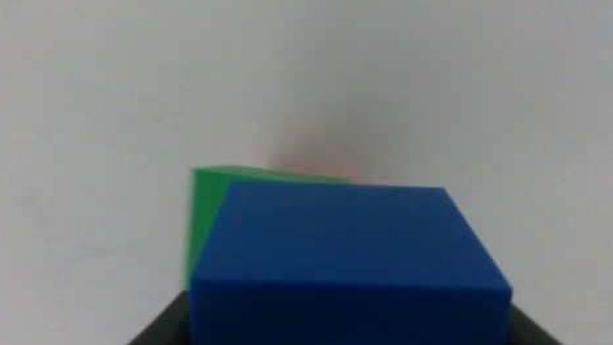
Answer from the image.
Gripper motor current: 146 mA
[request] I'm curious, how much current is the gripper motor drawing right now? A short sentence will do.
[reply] The gripper motor is drawing 146 mA.
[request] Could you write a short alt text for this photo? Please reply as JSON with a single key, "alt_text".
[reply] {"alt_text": "Close-up of a blue block in front of a partly hidden green block on a pale grey surface"}
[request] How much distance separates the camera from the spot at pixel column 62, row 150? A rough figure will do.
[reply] I'd say 30 cm.
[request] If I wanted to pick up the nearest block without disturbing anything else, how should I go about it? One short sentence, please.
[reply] Grip the blue block firmly by its opposite sides and lift it gently so the green one behind it isn't knocked.
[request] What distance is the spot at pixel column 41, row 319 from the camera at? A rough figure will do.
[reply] It's about 30 cm away.
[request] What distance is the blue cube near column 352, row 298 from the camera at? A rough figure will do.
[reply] It's 9 cm away.
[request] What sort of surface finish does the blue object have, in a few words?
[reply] Smooth, plain, no visible pattern
